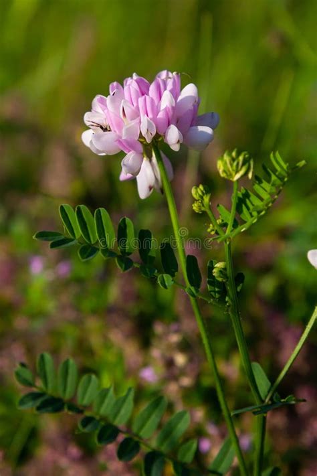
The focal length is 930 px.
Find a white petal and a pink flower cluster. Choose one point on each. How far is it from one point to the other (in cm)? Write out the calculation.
White petal: at (146, 179), depth ≈ 23.7 cm
Pink flower cluster: at (147, 125), depth ≈ 22.4 cm
Offset in the image plane ≈ 1.2 cm
Depth offset = 23.7 − 22.4 = 1.3 cm
Straight-line distance = √(offset in the image plane² + depth offset²) = √(1.2² + 1.3²) = 1.8 cm
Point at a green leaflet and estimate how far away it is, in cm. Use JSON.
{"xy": [150, 418], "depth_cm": 25.9}
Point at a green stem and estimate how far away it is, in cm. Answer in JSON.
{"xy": [233, 207], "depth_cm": 22.2}
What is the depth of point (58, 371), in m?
0.27
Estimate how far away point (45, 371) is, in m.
0.27
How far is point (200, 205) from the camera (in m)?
0.23
